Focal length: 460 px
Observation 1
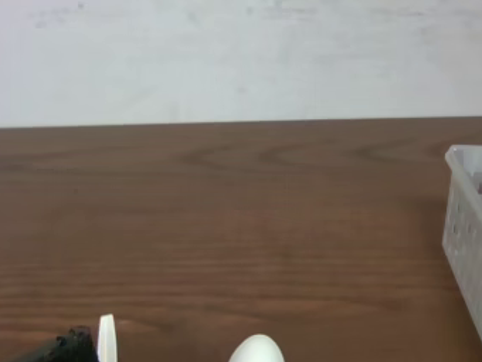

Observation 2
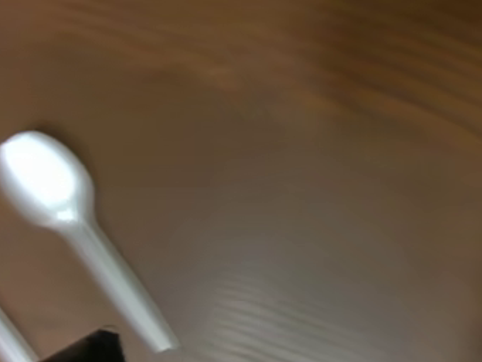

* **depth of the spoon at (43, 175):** 31.9 centimetres
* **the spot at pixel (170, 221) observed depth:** 31.2 centimetres
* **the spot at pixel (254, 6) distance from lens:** 29.8 centimetres
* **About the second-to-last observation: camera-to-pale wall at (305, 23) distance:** 54.3 centimetres
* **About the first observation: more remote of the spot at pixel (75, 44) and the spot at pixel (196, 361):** The spot at pixel (75, 44)
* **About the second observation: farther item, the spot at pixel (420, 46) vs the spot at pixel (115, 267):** The spot at pixel (115, 267)
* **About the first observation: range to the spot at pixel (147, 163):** 52.3 centimetres
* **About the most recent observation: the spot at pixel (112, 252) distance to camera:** 32.1 centimetres
